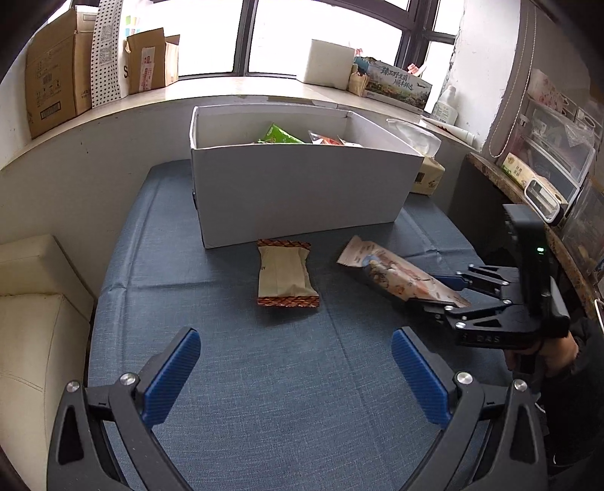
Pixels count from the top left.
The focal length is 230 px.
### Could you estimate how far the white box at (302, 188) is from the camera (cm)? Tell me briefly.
Somewhere near 24 centimeters.

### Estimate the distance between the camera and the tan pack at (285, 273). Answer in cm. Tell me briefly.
23 centimeters or so.

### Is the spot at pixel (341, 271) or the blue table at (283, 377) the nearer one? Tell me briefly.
The blue table at (283, 377).

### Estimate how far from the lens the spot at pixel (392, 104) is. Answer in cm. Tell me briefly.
It's roughly 66 centimeters from the lens.

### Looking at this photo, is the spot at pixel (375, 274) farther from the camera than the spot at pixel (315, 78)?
no

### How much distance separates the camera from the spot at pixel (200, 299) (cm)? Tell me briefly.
The depth is 21 centimeters.

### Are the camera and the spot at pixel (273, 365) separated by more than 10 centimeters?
yes

